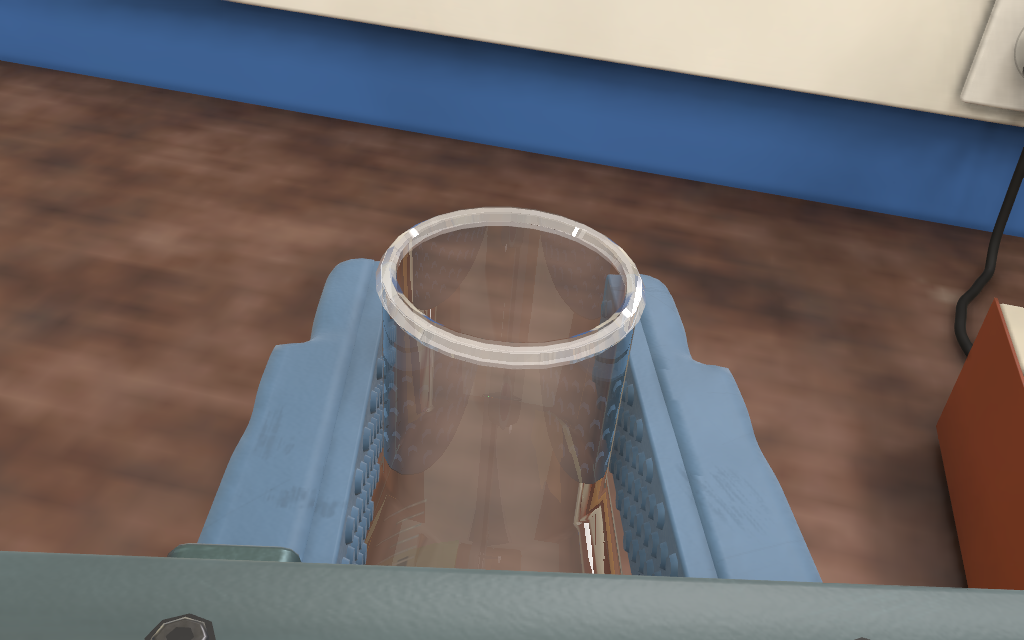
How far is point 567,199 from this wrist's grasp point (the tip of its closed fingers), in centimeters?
48.7

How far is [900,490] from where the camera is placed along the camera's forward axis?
444 millimetres

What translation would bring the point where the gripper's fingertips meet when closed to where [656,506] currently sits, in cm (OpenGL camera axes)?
(1.9, -2.1, 5.5)

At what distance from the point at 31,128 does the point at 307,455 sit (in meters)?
0.653

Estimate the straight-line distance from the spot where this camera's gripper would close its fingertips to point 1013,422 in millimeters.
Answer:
295

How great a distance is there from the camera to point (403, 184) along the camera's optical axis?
0.642 m

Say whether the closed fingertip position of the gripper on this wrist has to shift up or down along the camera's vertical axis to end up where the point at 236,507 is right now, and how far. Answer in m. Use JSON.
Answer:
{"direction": "down", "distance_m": 0.020}

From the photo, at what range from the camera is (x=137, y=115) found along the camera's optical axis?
69.3 cm

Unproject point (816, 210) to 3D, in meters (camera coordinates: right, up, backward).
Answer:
(0.208, 0.075, -0.658)

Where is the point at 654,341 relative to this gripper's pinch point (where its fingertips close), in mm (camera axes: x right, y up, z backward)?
(23, -3, 24)

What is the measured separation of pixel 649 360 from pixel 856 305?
1.538 ft

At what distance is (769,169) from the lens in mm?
664

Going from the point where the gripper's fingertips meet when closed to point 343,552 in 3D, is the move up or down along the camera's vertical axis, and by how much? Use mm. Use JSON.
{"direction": "down", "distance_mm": 25}

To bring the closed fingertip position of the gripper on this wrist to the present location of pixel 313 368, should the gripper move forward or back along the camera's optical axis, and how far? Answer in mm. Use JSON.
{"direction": "back", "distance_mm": 39}

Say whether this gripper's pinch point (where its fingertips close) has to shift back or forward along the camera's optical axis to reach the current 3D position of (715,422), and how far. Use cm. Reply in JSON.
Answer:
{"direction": "back", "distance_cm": 4.3}

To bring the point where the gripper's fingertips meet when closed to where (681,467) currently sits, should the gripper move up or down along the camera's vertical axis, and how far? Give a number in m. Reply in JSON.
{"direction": "down", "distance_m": 0.018}

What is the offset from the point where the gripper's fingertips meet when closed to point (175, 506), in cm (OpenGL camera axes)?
(-13.8, -7.8, -23.9)

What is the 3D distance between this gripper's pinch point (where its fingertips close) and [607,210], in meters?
0.481

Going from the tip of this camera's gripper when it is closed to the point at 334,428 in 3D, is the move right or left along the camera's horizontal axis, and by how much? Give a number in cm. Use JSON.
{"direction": "left", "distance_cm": 1.9}

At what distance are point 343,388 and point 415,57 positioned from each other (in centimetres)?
58.7
